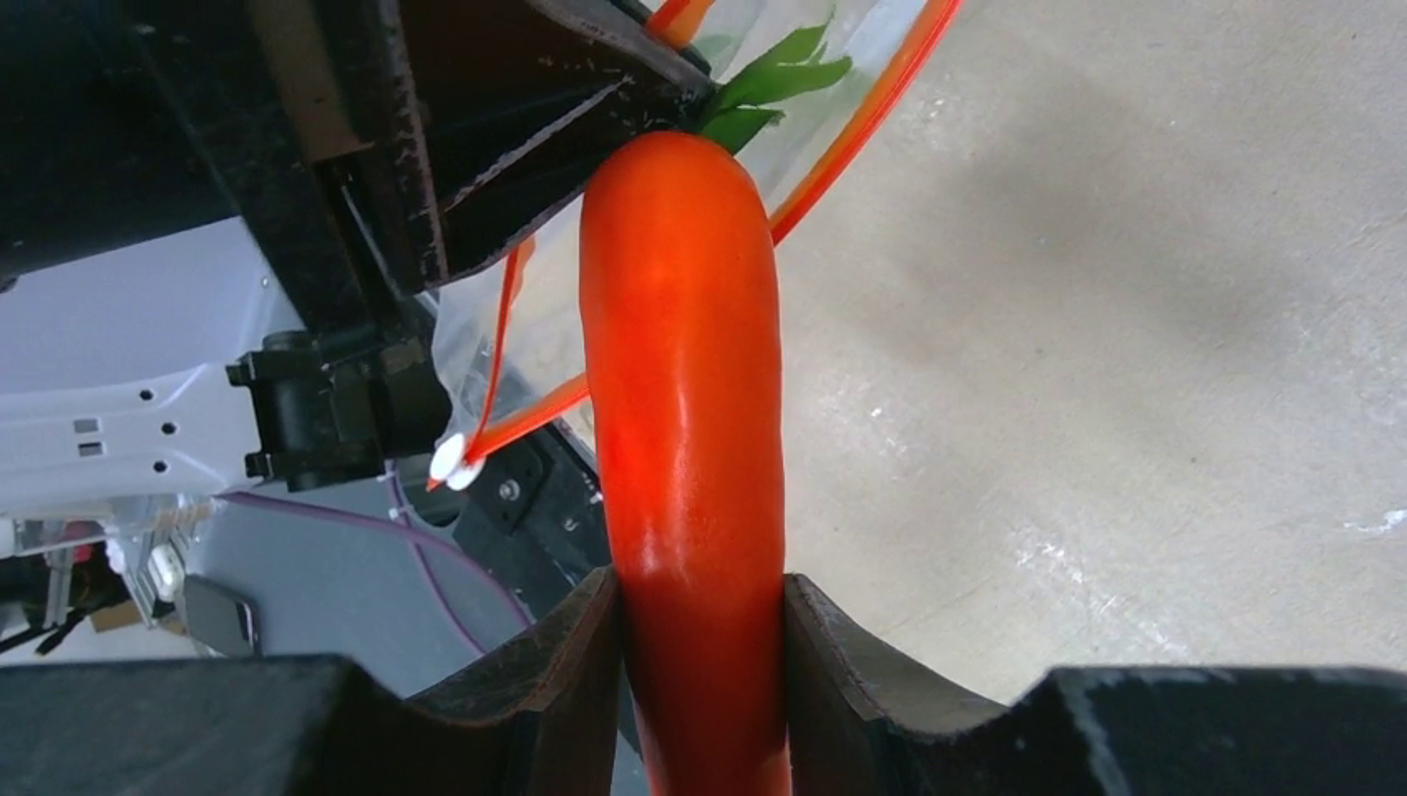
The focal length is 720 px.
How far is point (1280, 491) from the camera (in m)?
0.25
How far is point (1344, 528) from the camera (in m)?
0.24
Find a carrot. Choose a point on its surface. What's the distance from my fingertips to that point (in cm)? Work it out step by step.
Where the fingertips would meet: at (704, 584), depth ≈ 14.6 cm
Carrot: at (676, 239), depth ≈ 13.7 cm
Forward = object depth - fingertip depth = 13.7 - 14.6 = -0.9 cm
Right of the fingertips ≈ -0.5 cm
Down from the fingertips ≈ -6.8 cm
Total distance = √(forward² + right² + down²) = √((-0.9)² + (-0.5)² + (-6.8)²) = 6.9 cm
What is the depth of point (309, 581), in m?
0.68
